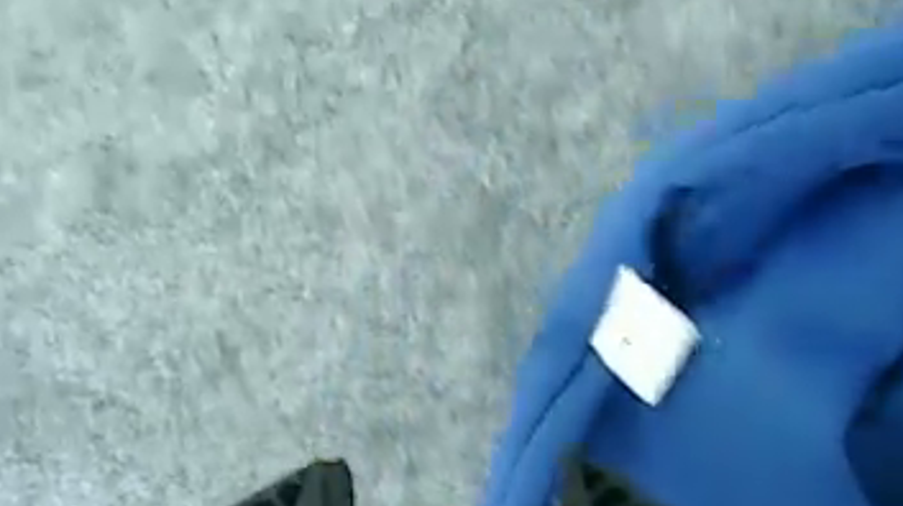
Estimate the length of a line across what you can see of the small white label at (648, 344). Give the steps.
Real size ≈ 1.2 cm
Endpoints: (605, 308), (679, 371)
Size in pixels = sqrt((679 - 605)^2 + (371 - 308)^2) = 97 px
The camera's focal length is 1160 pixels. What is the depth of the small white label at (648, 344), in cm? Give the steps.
Distance from the camera = focal length * real size / size in pixels = 1160 * 1.2 / 97 = 14.4 cm
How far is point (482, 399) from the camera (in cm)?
19.1
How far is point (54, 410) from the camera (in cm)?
20.3
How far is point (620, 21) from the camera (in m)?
0.20
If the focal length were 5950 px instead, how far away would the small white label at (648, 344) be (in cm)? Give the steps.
Distance from the camera = focal length * real size / size in pixels = 5950 * 1.2 / 97 = 73.6 cm
